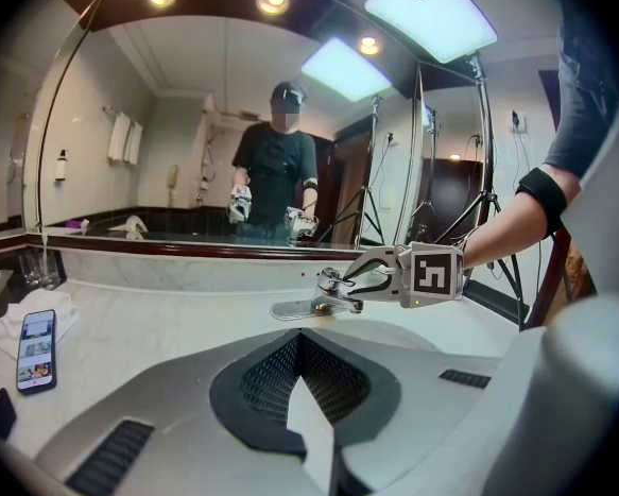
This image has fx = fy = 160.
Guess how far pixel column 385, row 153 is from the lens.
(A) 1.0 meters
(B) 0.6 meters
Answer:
A
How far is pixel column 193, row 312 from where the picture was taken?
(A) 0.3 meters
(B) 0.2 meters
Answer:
A
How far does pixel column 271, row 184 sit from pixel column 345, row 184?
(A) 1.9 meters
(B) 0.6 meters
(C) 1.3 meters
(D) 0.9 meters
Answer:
C
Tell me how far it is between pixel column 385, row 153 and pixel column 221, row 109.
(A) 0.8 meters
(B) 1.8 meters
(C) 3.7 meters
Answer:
B
